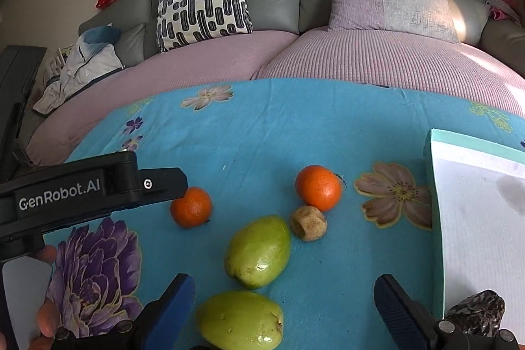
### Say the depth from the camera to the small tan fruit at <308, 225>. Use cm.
Roughly 15.8 centimeters.

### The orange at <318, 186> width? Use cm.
Roughly 3.5 centimeters.

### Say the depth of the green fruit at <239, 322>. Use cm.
Roughly 11.4 centimeters.

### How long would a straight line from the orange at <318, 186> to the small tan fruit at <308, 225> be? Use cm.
Roughly 2.9 centimeters.

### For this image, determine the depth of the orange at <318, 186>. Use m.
Roughly 0.167 meters.

